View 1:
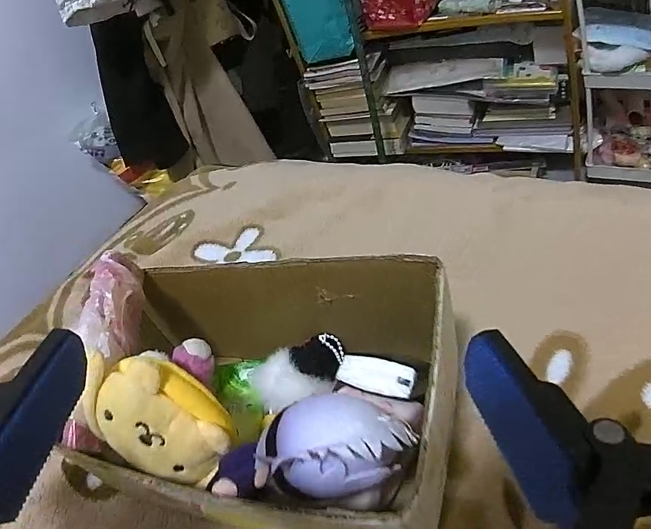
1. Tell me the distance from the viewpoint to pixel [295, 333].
33.2 centimeters
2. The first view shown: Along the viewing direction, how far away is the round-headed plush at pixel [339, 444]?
18.3 centimeters
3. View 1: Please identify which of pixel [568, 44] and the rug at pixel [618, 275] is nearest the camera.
The rug at pixel [618, 275]
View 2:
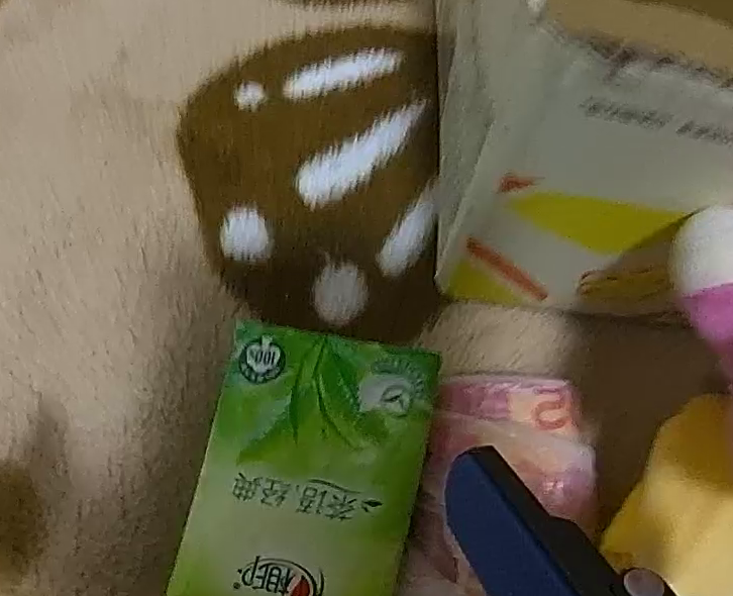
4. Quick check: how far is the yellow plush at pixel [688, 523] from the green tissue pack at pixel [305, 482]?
9.4 centimeters
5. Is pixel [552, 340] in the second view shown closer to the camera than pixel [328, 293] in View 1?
Yes
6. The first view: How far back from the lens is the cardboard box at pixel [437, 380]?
20.3 centimeters
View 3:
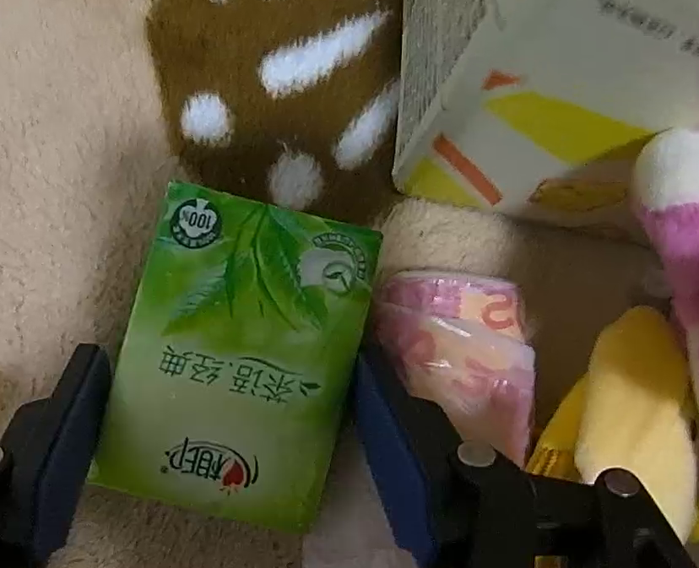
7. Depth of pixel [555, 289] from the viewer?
16.3 centimeters
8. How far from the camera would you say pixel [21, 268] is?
13.1 centimeters
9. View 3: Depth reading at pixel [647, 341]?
12.1 centimeters
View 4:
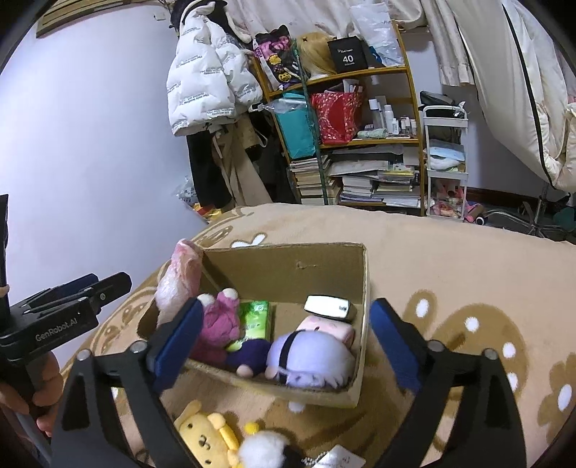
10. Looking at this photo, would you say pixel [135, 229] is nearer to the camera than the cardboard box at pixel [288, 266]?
No
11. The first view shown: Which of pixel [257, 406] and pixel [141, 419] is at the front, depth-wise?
Pixel [141, 419]
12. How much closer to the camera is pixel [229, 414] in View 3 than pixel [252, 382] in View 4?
3.0 centimeters
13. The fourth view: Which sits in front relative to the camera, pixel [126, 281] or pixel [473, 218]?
Pixel [126, 281]
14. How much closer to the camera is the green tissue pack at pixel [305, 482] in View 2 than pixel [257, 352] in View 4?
2.5 centimeters
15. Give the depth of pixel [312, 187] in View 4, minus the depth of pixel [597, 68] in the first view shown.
34.8 centimeters
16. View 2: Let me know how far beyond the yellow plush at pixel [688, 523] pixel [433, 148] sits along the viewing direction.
7.5 centimeters
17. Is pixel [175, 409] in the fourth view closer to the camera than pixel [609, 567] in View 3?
No
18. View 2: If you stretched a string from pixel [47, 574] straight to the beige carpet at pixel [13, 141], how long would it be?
15.0 centimeters
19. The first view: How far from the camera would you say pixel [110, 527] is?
29.1 centimeters
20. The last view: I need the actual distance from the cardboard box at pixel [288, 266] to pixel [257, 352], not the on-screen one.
11.8 centimeters
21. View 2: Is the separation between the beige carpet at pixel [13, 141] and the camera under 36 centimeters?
Yes
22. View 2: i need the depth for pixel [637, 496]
14.3 centimeters
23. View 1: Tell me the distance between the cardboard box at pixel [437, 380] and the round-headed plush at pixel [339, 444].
5.3 centimeters
